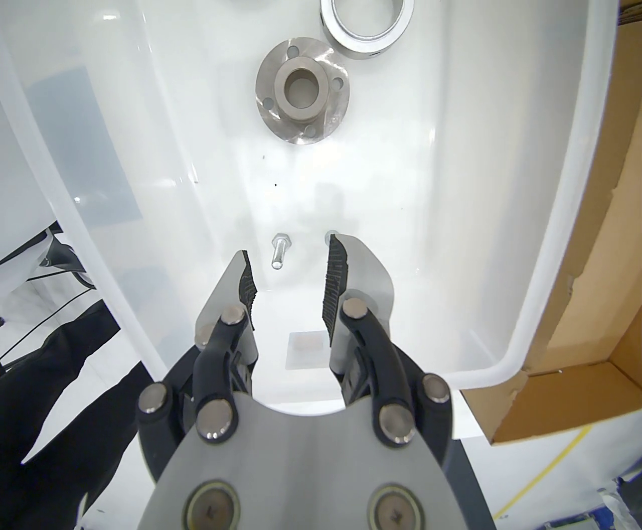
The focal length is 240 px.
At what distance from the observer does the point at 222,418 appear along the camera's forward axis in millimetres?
56

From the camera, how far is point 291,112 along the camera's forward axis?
13.0 centimetres

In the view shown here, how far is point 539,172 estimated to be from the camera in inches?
3.61

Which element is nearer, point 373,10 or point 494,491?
point 373,10

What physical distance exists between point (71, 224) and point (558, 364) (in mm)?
439

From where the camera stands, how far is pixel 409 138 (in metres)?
0.157

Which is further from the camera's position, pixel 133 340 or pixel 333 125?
pixel 333 125

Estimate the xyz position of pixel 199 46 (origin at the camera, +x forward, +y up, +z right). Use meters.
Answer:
(0.137, 0.126, -0.064)

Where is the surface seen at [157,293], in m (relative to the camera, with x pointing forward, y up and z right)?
(0.145, -0.022, -0.090)

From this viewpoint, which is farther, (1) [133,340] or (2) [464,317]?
(2) [464,317]

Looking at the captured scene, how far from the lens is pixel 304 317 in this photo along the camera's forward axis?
0.233 m

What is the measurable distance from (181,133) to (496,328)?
0.227m

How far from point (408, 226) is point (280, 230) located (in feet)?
0.329

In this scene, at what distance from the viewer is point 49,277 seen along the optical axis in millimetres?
1050

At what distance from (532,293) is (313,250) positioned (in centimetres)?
13.9

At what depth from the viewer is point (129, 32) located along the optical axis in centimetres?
13.3

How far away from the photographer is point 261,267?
0.208 m
